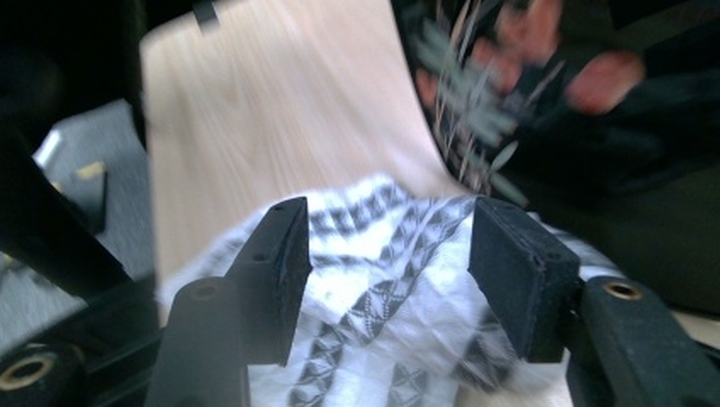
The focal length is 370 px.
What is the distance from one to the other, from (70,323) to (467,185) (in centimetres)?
33.9

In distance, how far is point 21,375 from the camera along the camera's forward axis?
0.180 feet

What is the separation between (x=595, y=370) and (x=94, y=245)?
46.4 centimetres

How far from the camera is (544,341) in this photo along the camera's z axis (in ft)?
0.24

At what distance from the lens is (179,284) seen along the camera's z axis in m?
0.20

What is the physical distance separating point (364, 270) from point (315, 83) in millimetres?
165

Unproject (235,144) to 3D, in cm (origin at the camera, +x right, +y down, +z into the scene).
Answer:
(-8.7, -4.0, 25.7)

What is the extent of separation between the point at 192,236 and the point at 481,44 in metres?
0.18

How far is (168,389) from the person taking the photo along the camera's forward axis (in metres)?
0.05

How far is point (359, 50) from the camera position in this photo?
287mm

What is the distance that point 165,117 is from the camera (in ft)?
0.97

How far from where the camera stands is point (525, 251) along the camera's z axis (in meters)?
0.07

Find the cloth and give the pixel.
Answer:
[381, 323]

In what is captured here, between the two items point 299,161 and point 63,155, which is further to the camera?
point 63,155

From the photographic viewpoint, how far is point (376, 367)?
0.488ft

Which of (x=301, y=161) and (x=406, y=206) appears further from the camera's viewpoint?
(x=301, y=161)

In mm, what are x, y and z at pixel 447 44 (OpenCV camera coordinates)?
(36, -64, 150)

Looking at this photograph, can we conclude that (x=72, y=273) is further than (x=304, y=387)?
Yes
